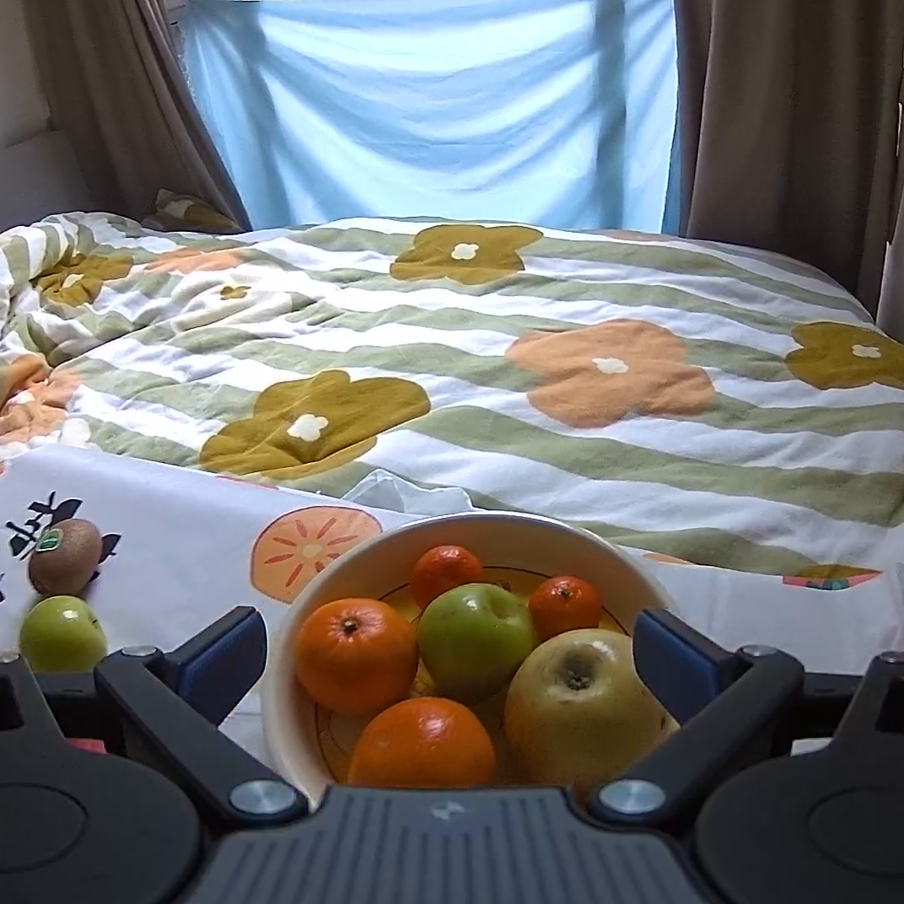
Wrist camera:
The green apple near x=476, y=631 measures 5.2 centimeters across.
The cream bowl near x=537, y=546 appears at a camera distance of 33.5 centimeters.
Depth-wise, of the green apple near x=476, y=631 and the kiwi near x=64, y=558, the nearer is the green apple.
